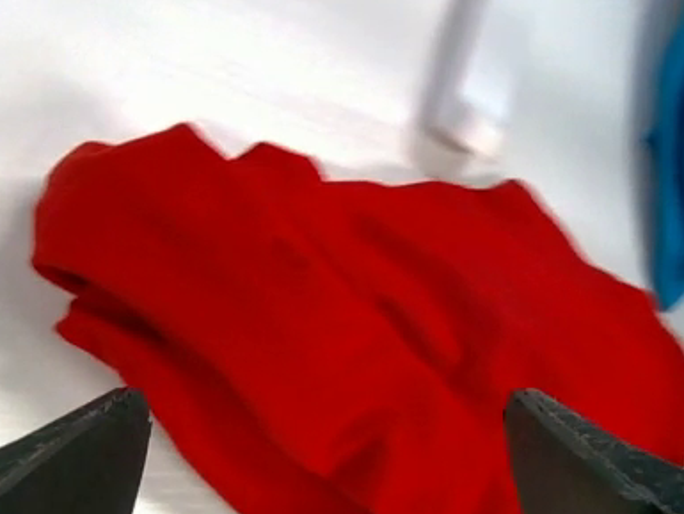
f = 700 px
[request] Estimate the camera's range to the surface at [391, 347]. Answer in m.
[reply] 0.22 m, roughly.
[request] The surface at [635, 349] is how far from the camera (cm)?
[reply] Maybe 31 cm.
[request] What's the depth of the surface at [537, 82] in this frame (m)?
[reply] Its depth is about 0.37 m.
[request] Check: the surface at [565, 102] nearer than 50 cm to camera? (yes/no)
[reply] Yes
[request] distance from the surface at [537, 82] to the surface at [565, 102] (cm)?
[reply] Best guess: 2 cm.
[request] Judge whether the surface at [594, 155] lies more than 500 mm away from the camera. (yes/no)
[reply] No
